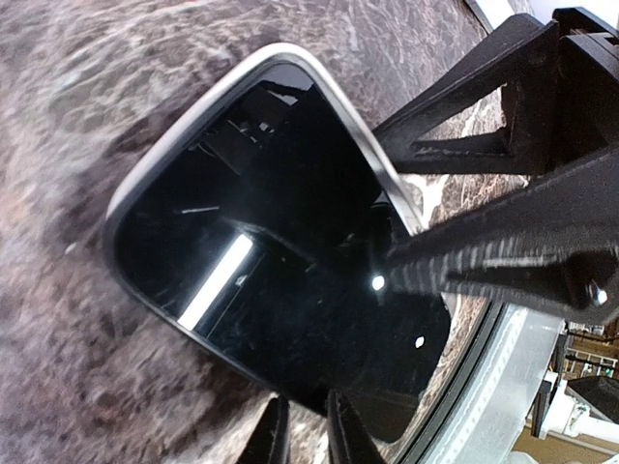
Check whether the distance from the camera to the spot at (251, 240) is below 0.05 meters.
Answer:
No
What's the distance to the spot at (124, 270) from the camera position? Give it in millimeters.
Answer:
Depth: 67 millimeters.
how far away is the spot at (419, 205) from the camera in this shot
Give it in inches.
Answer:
I'd say 5.7 inches.
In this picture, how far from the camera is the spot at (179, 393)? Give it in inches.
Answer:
It's about 3.3 inches away.
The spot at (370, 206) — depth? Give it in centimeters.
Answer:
Maybe 10.3 centimeters.
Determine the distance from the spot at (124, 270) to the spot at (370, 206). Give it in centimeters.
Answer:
7.4 centimeters
